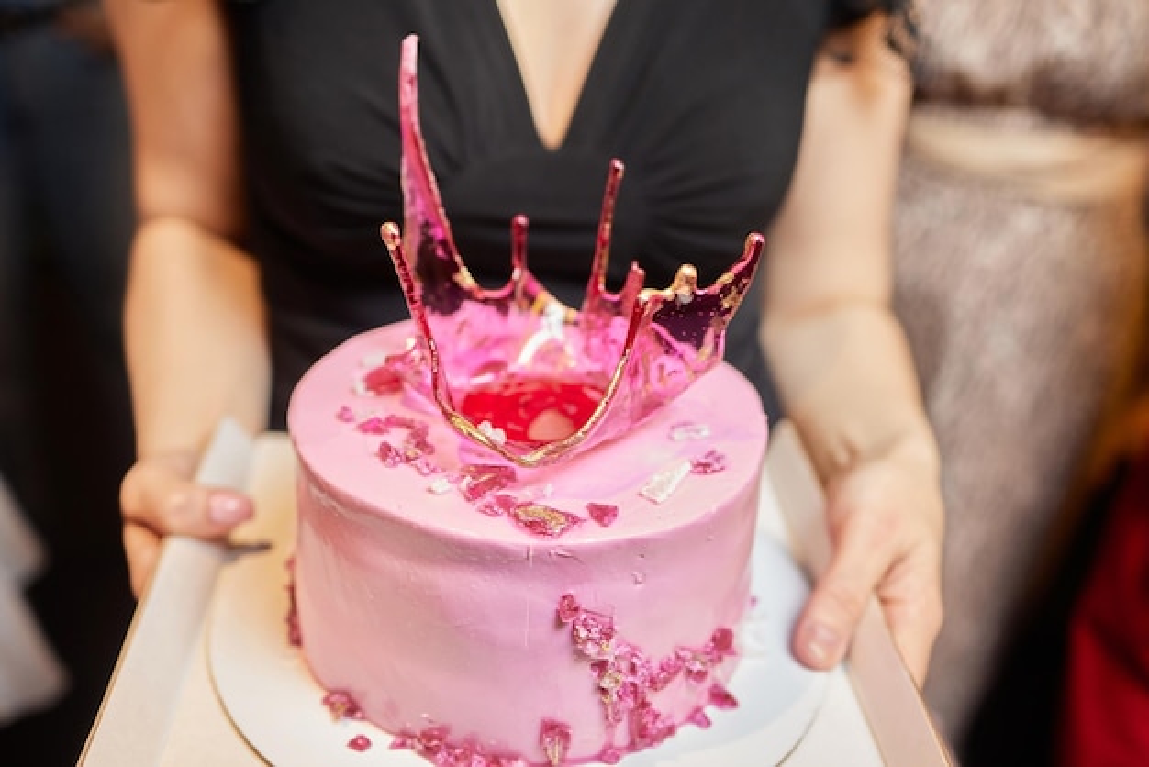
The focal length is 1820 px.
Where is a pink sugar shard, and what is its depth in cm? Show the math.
Position in the image: (544, 520)
Opposite edges: (511, 514), (577, 525)
Size in the image = sqrt((577 - 511)**2 + (525 - 514)**2) = 67 px
Actual size ~ 2.3 cm
Distance from the camera = focal length * actual size / size in the image = 1820 * 2.3 / 67 = 62.5 cm
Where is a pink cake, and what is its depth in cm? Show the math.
Position in the image: (520, 566)
Opposite edges: (300, 536), (747, 599)
Size in the image = sqrt((747 - 300)**2 + (599 - 536)**2) = 451 px
Actual size ~ 16.4 cm
Distance from the camera = focal length * actual size / size in the image = 1820 * 16.4 / 451 = 66.2 cm
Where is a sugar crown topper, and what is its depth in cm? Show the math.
Position in the image: (536, 336)
Opposite edges: (382, 237), (680, 391)
Size in the image = sqrt((680 - 382)**2 + (391 - 237)**2) = 335 px
Actual size ~ 13.0 cm
Distance from the camera = focal length * actual size / size in the image = 1820 * 13.0 / 335 = 70.6 cm
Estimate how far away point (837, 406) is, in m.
0.876
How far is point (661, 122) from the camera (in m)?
0.814
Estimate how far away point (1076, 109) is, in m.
0.996
